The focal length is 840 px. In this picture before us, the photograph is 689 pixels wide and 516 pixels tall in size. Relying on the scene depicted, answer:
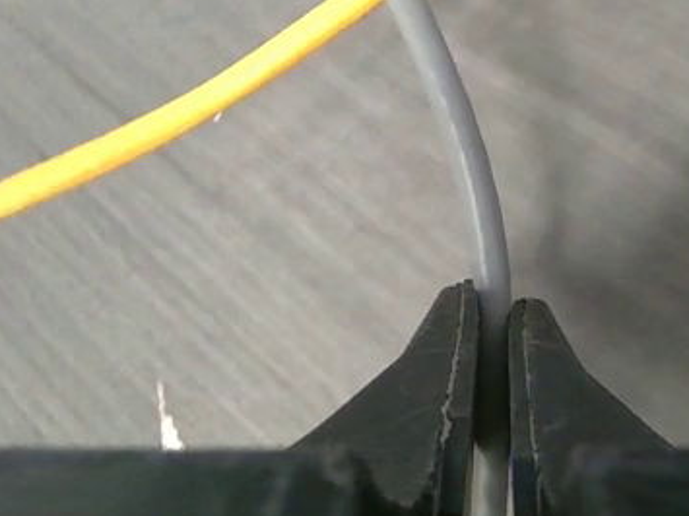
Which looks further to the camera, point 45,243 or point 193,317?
point 45,243

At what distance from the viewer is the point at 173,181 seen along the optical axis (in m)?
0.218

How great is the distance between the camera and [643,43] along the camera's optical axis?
137mm

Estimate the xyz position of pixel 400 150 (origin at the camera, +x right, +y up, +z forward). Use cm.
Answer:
(1.2, 2.2, 17.2)

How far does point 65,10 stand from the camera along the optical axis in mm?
242

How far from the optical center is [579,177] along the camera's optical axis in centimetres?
14.7

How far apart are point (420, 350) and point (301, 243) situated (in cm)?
8.2

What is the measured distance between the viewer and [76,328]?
0.248 metres

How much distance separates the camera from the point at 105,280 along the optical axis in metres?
0.238

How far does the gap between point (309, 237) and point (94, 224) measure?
0.076 m

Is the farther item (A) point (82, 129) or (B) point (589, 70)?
(A) point (82, 129)

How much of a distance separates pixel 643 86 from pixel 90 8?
0.156 metres

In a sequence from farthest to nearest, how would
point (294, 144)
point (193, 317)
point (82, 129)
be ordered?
point (82, 129), point (193, 317), point (294, 144)

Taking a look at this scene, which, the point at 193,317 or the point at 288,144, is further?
the point at 193,317

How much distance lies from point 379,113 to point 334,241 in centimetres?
3.0

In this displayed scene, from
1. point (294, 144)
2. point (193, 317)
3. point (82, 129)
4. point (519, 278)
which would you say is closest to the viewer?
point (519, 278)

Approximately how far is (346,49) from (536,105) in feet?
0.156

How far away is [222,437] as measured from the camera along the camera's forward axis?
21.4 centimetres

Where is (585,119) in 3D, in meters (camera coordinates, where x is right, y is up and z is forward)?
(0.043, 0.025, 0.145)

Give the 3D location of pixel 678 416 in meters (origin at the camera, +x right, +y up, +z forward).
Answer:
(0.057, -0.028, 0.138)

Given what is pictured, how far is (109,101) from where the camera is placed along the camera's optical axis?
0.232 m

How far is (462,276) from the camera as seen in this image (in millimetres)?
165

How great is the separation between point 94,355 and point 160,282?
0.035 meters
